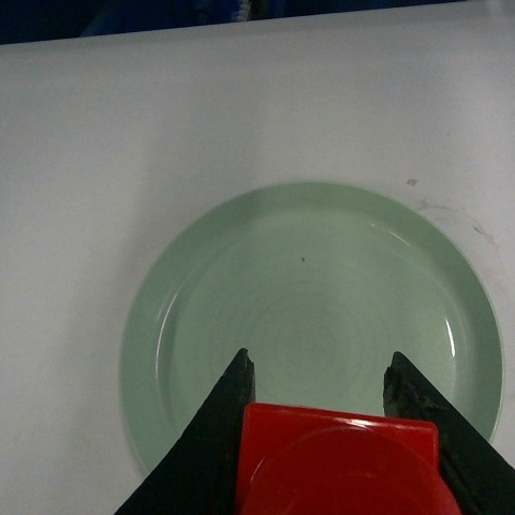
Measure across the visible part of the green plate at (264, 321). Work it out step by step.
Actual span ≈ 19.6 cm
Endpoints: (124, 335), (488, 301)
Apparent span = √((488 − 124)² + (335 − 301)²) = 366 px
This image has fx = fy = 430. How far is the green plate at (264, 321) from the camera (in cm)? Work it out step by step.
Depth = focal length × actual span / apparent span = 430 × 19.6 / 366 = 23.0 cm
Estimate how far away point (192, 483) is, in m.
0.063
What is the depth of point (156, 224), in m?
0.277
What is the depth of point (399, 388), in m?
0.088
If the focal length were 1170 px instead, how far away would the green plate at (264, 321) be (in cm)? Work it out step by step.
Depth = focal length × actual span / apparent span = 1170 × 19.6 / 366 = 62.7 cm
